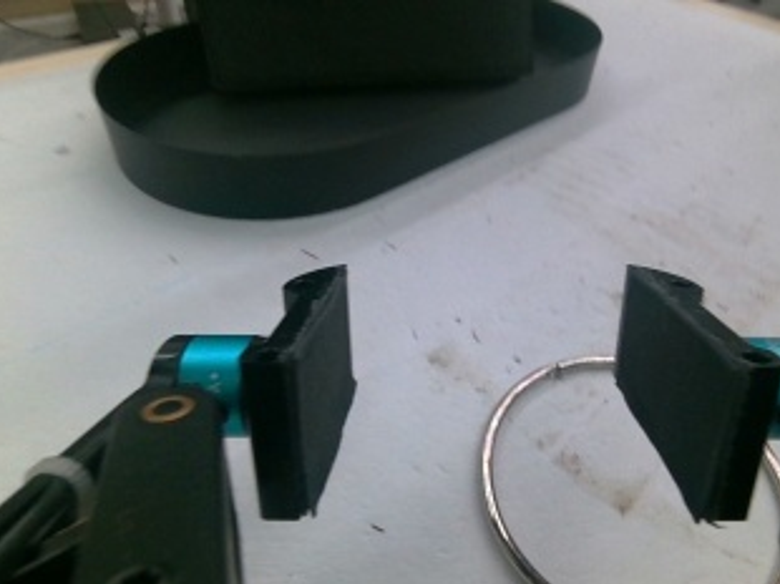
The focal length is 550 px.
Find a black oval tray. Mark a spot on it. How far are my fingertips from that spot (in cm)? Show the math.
Where the fingertips would meet: pixel (484, 337), depth ~ 11.4 cm
Black oval tray: pixel (235, 157), depth ~ 20.3 cm
Ahead = object depth - fingertip depth = 20.3 - 11.4 = 8.9 cm
Right of the fingertips ~ -8.5 cm
Down from the fingertips ~ -6.1 cm
Straight-line distance = sqrt(ahead**2 + right**2 + down**2) = sqrt(8.9**2 + (-8.5)**2 + (-6.1)**2) = 13.7 cm
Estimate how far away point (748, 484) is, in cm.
7.6
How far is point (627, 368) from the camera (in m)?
0.106
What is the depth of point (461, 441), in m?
0.159
